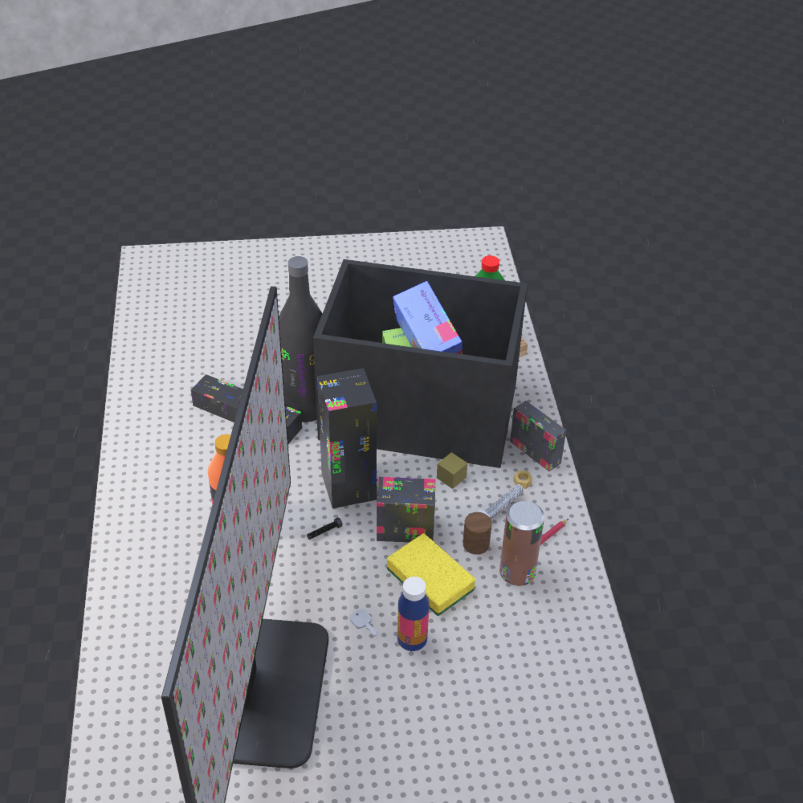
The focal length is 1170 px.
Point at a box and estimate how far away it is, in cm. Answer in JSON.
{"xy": [405, 508], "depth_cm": 170.1}
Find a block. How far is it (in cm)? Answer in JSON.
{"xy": [451, 470], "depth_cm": 181.5}
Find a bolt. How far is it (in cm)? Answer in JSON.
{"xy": [325, 528], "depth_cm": 175.7}
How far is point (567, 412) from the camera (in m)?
2.917
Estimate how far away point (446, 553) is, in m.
1.706
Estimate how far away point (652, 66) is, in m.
4.214
